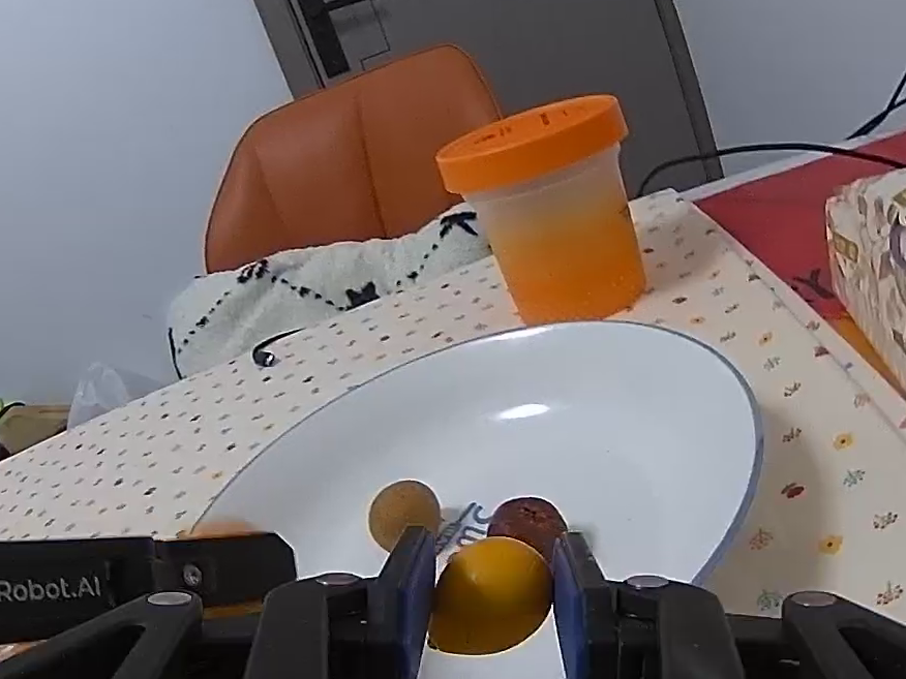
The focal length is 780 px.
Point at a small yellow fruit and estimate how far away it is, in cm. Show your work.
Position in the image: (490, 605)
Endpoints: (490, 537), (490, 653)
Span in the image = 653 - 537 = 116 px
Actual span ≈ 1.9 cm
Depth = focal length · actual span / span in the image = 780 · 1.9 / 116 = 12.8 cm
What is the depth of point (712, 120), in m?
1.71
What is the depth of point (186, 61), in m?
1.55
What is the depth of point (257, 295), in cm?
90.4
